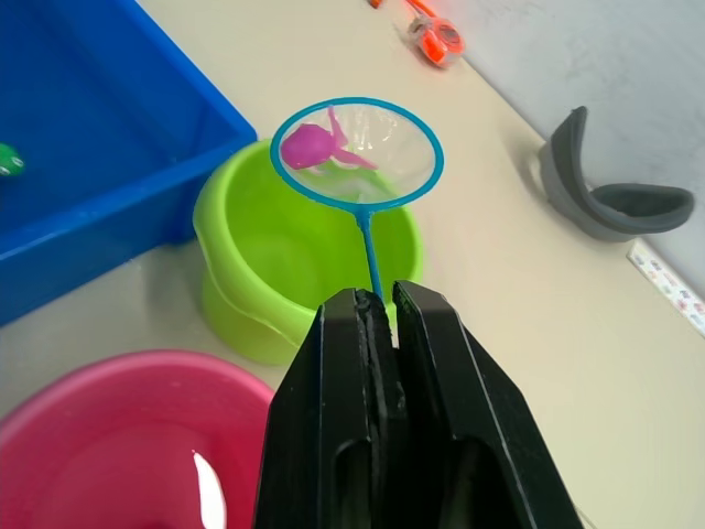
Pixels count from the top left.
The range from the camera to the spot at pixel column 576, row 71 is 547 millimeters.
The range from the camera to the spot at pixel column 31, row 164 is 248 millimeters.
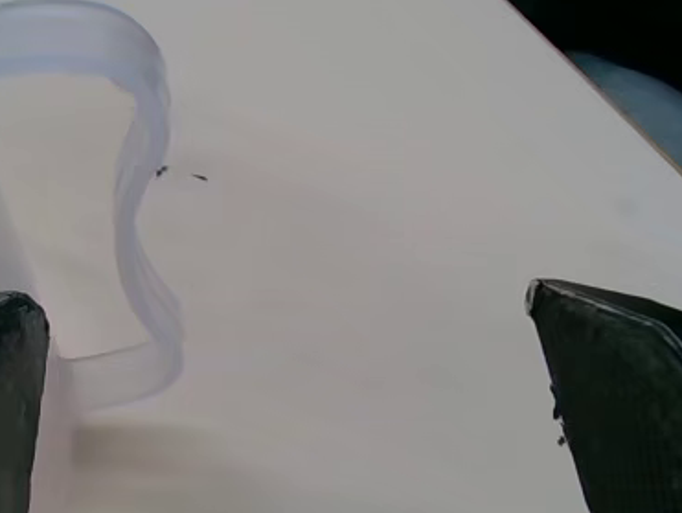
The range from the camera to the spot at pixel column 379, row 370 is 172 millimeters.
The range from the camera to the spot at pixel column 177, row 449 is 154 millimeters.
